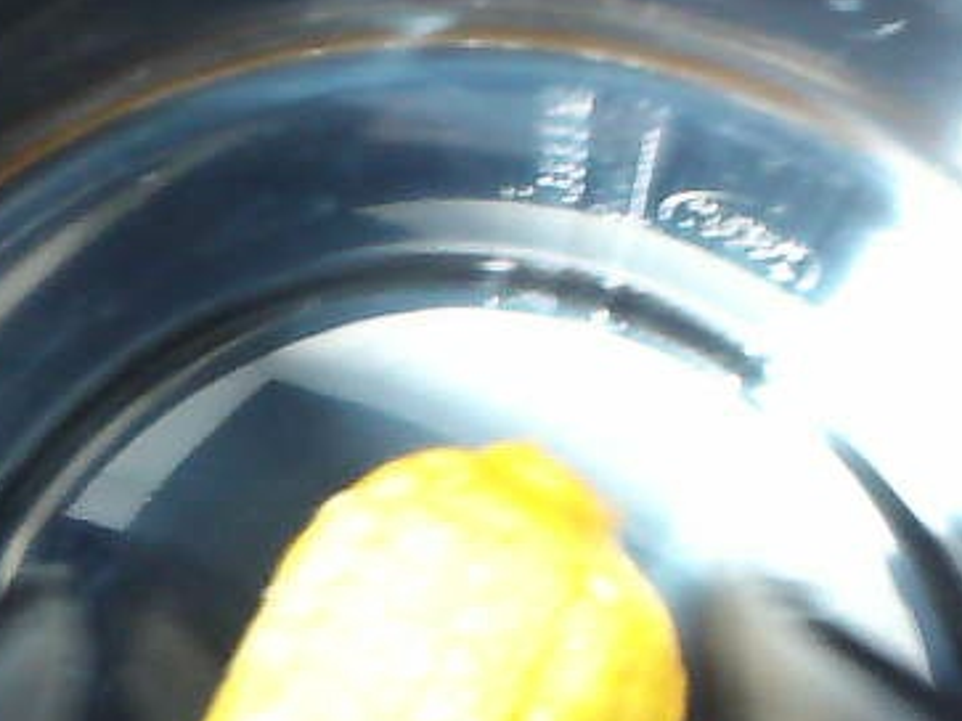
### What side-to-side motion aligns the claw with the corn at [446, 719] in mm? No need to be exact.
3 millimeters to the right.

